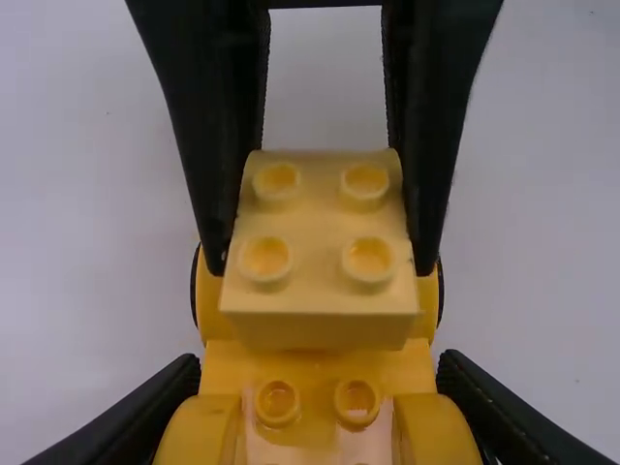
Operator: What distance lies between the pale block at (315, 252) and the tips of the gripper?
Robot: Estimated at 3.9 centimetres.
